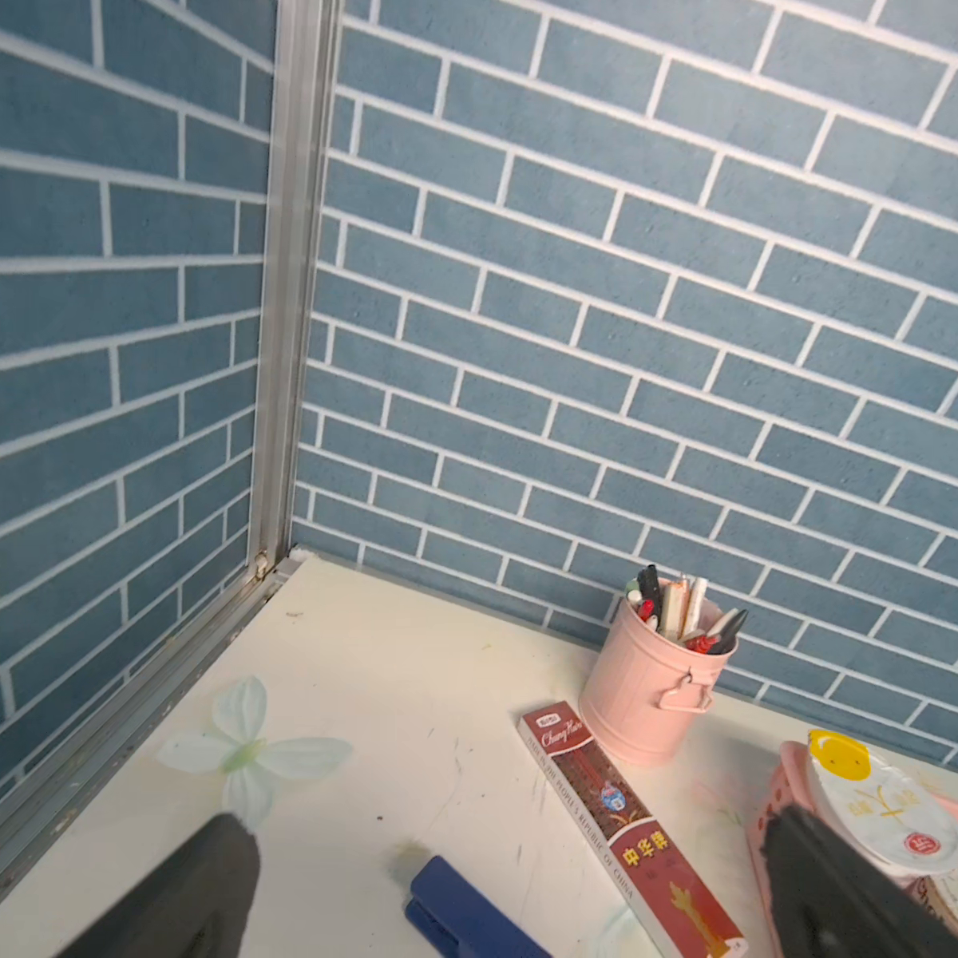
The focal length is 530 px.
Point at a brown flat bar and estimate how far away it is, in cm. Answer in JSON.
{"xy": [628, 829], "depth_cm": 37.3}
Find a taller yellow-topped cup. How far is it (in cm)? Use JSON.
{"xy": [876, 813], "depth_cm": 32.6}
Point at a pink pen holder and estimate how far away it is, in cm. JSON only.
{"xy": [648, 698], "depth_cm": 41.4}
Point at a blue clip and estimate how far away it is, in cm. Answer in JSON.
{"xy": [465, 911], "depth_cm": 28.7}
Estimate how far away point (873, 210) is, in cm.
40.5
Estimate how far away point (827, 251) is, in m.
0.42
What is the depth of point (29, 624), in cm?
31.8
